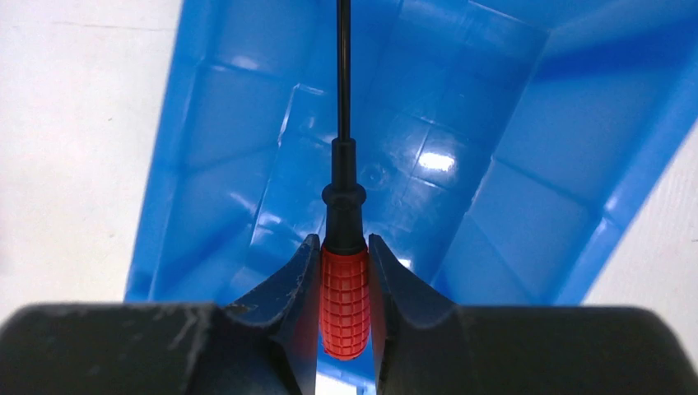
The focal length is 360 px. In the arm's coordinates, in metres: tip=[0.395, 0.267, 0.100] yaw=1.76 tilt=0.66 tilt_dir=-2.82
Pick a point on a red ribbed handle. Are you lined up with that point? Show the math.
Red ribbed handle: at (344, 300)
Where the gripper would land if lowered vertically: (346, 243)
Offset right in the picture ~ 0.001 m
Offset up in the picture ~ -0.017 m
Picture right, in the arm's axes = (cos(yaw), sin(yaw)) = (cos(1.76), sin(1.76)) = (-0.188, 0.982)
Picture up, in the arm's axes = (-sin(yaw), cos(yaw)) = (-0.982, -0.188)
Move = offset right * picture right + offset up * picture up = 0.001 * (-0.188, 0.982) + (-0.017) * (-0.982, -0.188) = (0.017, 0.004) m
Target = tip + move = (0.395, 0.267) + (0.017, 0.004) = (0.412, 0.271) m
Length of the move = sqrt(0.017**2 + 0.004**2) = 0.017 m
Lined up (within 0.02 m)? 0.017 < 0.02, so yes
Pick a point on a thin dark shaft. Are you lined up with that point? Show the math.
Thin dark shaft: at (343, 74)
Where the gripper would land if lowered vertically: (346, 243)
Offset right in the picture ~ -0.001 m
Offset up in the picture ~ 0.066 m
Picture right, in the arm's axes = (cos(yaw), sin(yaw)) = (cos(1.76), sin(1.76)) = (-0.188, 0.982)
Picture up, in the arm's axes = (-sin(yaw), cos(yaw)) = (-0.982, -0.188)
Move = offset right * picture right + offset up * picture up = -0.001 * (-0.188, 0.982) + 0.066 * (-0.982, -0.188) = (-0.065, -0.013) m
Target = tip + move = (0.395, 0.267) + (-0.065, -0.013) = (0.330, 0.254) m
Length of the move = sqrt((-0.065)**2 + (-0.013)**2) = 0.066 m
Lined up (within 0.02 m)? 0.066 >= 0.02, so no
